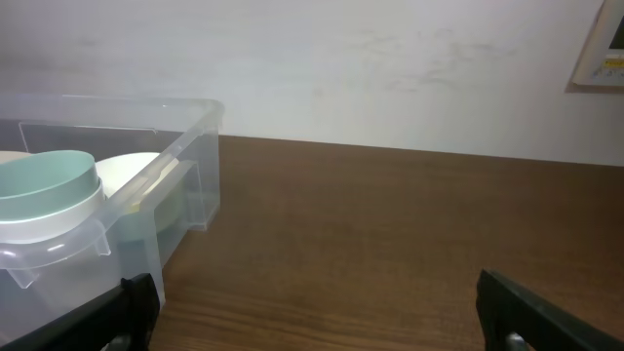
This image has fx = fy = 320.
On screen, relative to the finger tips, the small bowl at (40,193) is higher.
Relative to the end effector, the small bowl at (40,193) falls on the left.
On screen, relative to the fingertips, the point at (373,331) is lower.
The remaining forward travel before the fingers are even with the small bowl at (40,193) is 12.2 cm.
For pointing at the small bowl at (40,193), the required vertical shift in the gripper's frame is down.
